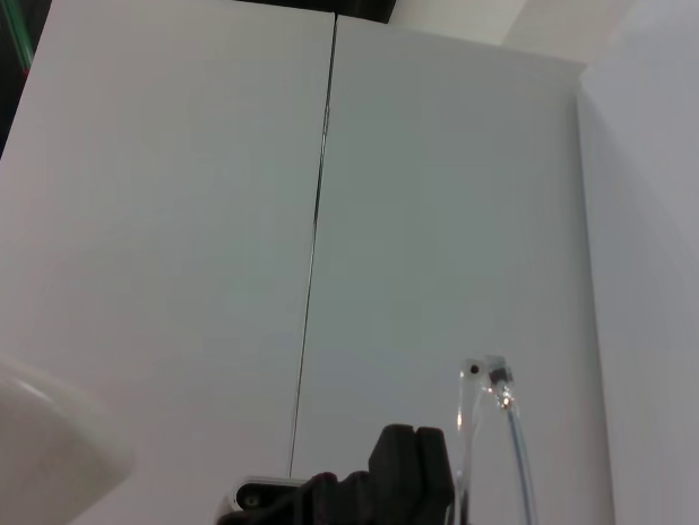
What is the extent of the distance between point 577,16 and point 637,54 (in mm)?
502

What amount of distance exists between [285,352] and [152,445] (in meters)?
0.172

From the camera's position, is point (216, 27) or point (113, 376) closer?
point (113, 376)

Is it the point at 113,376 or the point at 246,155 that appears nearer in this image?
the point at 113,376

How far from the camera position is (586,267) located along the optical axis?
0.911 metres

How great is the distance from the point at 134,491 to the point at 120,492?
0.013m

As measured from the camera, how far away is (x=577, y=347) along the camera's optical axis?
2.828 ft

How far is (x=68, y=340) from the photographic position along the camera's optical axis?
0.756m

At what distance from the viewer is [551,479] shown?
0.790 m

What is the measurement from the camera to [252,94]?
0.920 meters

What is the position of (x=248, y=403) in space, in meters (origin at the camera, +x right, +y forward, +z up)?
(-0.112, 0.763, -0.156)

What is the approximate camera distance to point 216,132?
888 millimetres

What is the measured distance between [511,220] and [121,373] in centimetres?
52.5

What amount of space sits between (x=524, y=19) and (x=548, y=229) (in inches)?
31.38

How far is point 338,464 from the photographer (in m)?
0.754

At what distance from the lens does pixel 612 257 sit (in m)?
0.858

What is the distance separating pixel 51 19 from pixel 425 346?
647 millimetres

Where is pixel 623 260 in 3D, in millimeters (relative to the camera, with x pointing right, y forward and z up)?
(332, 832, 2)

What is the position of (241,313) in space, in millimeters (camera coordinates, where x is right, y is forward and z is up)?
(-126, 800, -60)

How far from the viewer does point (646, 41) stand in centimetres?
83.8

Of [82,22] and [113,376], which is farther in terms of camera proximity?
[82,22]
